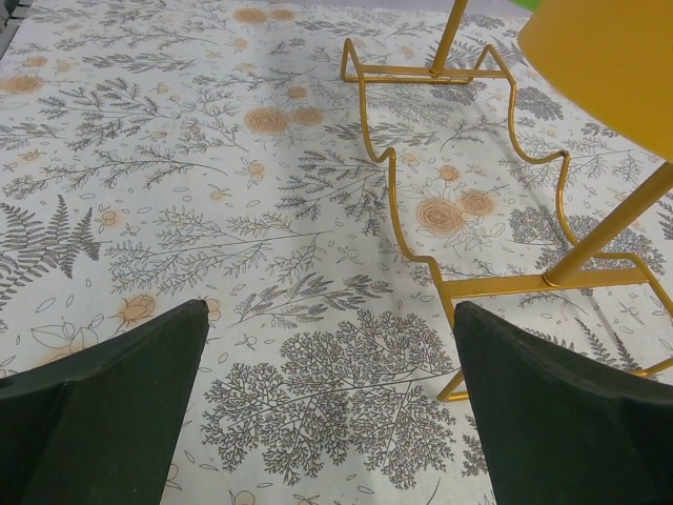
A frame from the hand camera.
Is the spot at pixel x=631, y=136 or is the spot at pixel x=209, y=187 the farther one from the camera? The spot at pixel x=209, y=187
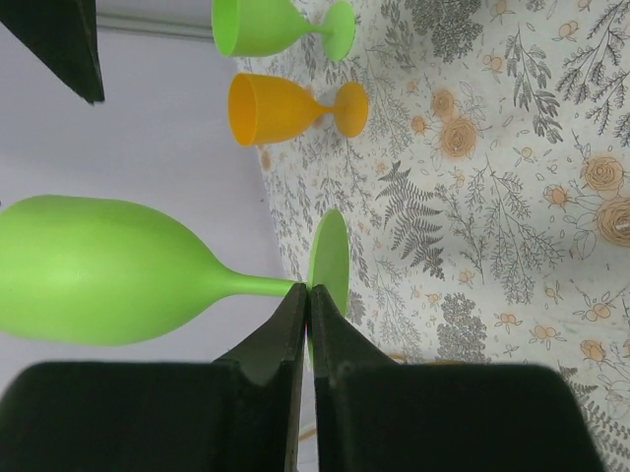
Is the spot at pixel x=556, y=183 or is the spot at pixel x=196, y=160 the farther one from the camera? The spot at pixel x=196, y=160
